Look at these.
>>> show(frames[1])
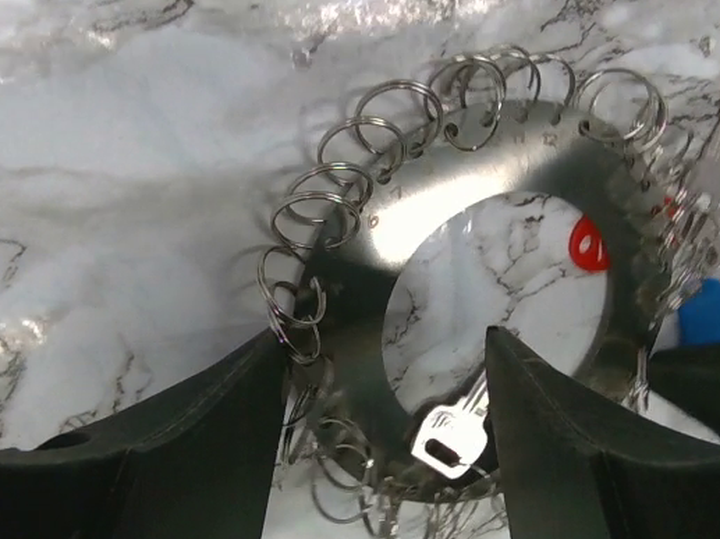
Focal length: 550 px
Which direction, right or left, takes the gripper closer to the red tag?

Right.

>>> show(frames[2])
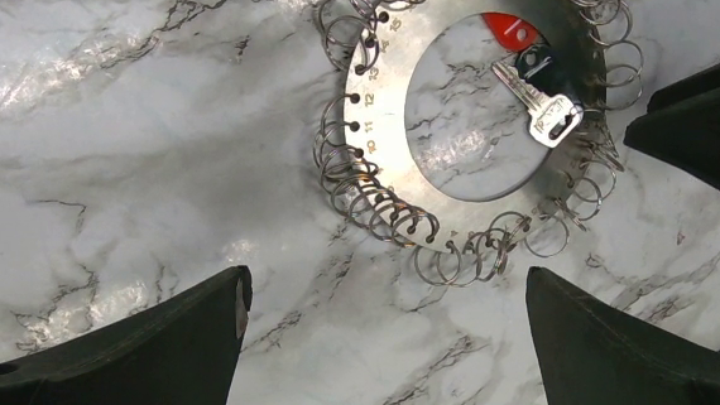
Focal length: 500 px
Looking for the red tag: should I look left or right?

Right.

